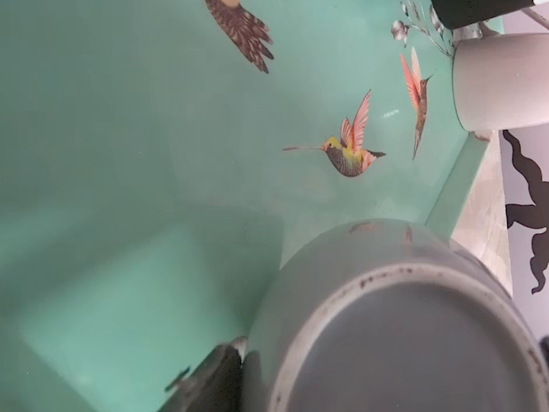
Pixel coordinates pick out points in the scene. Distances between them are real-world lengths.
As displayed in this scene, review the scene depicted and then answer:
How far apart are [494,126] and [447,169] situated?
66 millimetres

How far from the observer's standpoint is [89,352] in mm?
131

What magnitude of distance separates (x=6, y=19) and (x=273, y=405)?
0.340 feet

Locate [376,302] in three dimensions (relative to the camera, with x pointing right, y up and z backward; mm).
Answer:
(20, -17, -74)

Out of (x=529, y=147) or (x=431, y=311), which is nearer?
(x=431, y=311)

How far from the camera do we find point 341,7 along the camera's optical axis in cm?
19.3

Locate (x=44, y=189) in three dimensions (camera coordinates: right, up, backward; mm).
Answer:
(-56, 5, -119)

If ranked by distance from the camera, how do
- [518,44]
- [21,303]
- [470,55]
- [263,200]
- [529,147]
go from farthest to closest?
[529,147] → [470,55] → [518,44] → [263,200] → [21,303]

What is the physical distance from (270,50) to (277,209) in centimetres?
6.3

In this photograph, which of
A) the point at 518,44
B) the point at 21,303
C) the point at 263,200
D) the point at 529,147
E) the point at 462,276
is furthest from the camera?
the point at 529,147

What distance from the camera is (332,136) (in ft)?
0.638

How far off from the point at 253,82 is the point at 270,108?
0.012m

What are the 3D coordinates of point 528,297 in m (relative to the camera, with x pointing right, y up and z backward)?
(0.390, -0.137, -0.549)

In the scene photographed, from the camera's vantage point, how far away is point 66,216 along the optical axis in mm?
123

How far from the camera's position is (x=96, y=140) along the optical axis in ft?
0.413

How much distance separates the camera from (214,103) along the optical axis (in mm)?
149

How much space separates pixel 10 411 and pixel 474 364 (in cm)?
9.6

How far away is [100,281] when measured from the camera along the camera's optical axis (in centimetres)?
13.1

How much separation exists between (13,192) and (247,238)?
0.073 m

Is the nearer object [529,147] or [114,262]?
[114,262]

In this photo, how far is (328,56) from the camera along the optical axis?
18.8 cm

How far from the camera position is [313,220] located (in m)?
0.190
